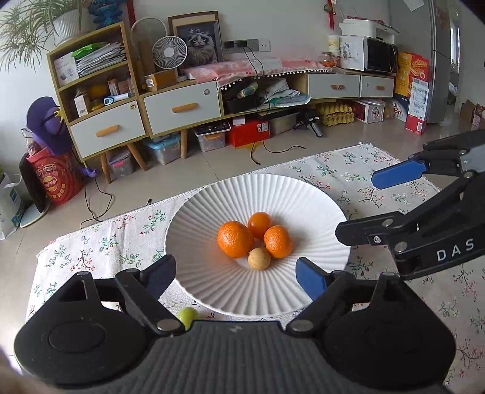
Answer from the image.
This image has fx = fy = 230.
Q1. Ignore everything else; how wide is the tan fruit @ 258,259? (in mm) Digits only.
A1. 24

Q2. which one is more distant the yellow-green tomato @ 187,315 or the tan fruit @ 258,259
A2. tan fruit

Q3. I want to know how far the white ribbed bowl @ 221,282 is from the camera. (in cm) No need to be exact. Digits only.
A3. 22

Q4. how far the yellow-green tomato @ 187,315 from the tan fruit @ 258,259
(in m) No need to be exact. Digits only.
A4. 0.09

